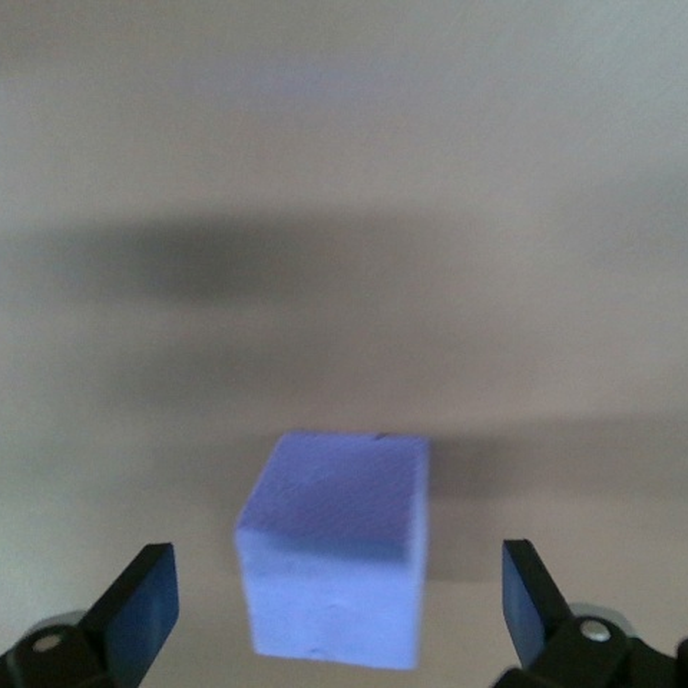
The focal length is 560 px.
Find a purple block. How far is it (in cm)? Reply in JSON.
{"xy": [331, 538], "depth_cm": 17.2}
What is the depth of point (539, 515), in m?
0.229
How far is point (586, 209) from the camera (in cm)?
18.0
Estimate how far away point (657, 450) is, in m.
0.210
